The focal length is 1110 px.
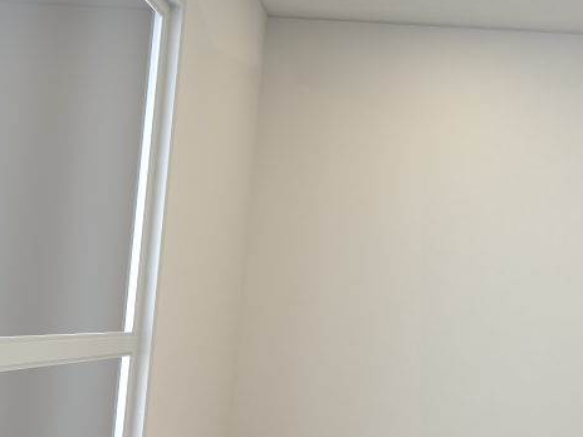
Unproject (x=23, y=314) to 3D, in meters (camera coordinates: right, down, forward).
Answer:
(-0.80, 0.29, 3.31)

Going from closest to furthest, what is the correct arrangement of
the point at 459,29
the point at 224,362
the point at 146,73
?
the point at 146,73 < the point at 224,362 < the point at 459,29

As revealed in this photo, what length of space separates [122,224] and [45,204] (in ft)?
2.79

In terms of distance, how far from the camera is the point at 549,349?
643cm

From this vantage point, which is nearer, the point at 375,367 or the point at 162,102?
the point at 162,102

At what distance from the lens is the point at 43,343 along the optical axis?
136 inches

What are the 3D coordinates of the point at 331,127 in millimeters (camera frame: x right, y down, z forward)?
(239, -547, 6712)

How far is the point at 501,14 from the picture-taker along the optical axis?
20.8 feet

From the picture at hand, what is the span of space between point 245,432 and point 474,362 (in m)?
1.42

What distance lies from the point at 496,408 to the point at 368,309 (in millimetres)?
942

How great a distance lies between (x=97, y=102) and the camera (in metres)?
3.86

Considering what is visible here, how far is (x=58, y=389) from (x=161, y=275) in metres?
1.07

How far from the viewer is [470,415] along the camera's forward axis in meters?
6.46

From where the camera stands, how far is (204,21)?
16.8 ft

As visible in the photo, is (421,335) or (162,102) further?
(421,335)

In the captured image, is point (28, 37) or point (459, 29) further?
point (459, 29)

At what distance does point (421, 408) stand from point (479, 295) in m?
0.75

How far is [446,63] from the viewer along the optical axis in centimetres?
666

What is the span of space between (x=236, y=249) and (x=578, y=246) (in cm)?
199

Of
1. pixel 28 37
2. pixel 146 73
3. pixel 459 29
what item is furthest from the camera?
pixel 459 29

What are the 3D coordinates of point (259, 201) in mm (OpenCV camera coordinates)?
(-193, -101, 6726)

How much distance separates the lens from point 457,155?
6.60m

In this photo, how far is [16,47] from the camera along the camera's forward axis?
312 centimetres
